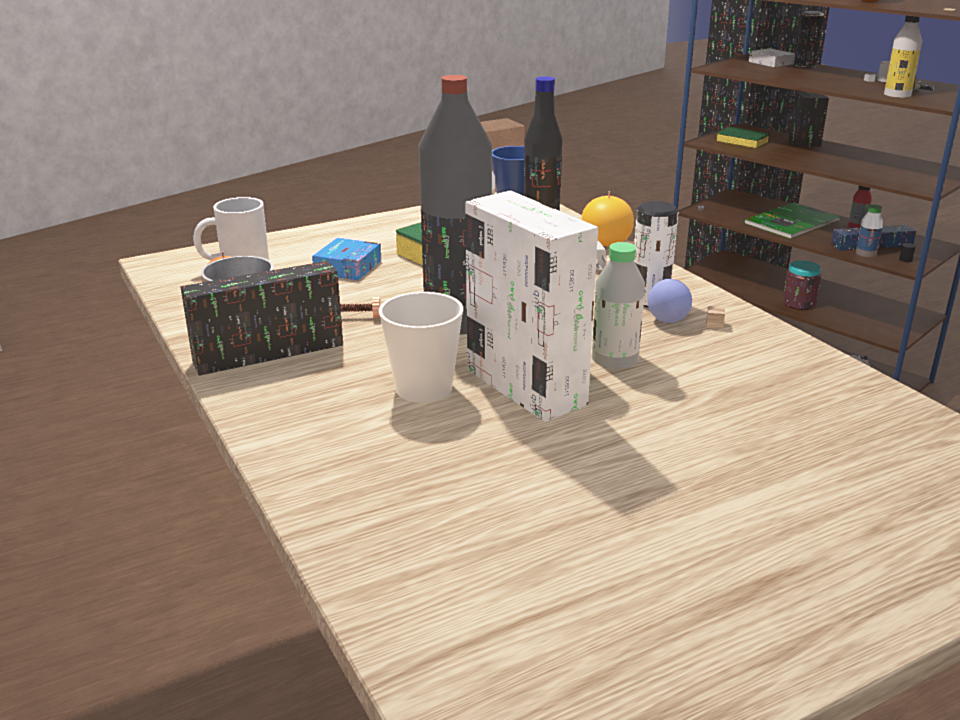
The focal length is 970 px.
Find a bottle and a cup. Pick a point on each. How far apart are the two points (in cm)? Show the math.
Bottle: pixel (618, 310), depth ≈ 111.2 cm
Cup: pixel (422, 346), depth ≈ 103.5 cm
Difference across the image ≈ 22.5 cm
Depth difference = 111.2 − 103.5 = 7.7 cm
Total distance = √(difference across the image² + depth difference²) = √(22.5² + 7.7²) = 23.8 cm
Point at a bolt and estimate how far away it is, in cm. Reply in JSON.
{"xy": [364, 307], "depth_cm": 126.4}
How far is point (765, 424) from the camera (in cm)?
103.7
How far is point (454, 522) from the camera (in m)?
0.889
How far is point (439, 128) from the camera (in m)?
1.125
